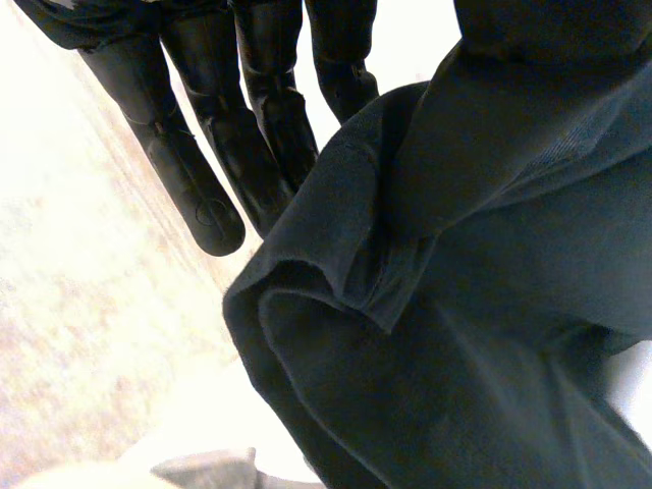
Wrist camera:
Seen from the camera, which is farther off, the point at (59, 293) or the point at (200, 354)?
Answer: The point at (200, 354).
Would the point at (23, 128) be more than 1 m from the camera in this shot? True or false?
Answer: False.
Calculate the distance from the point at (125, 333) to the point at (23, 128). Roughly is fine.
Answer: 0.34 m.
Estimate the distance between the camera and the point at (87, 389). Roughly is fine.
Answer: 0.62 m.
What's the distance to the point at (171, 414) from the camera position? Roughly is fine.
Answer: 0.68 m.
The point at (125, 333) is how far from the camera? Roughly is fine.
Answer: 0.65 m.
Report the point-to-point distance between the point at (59, 293) and the point at (69, 417). Roughly is fine.
Answer: 0.19 m.
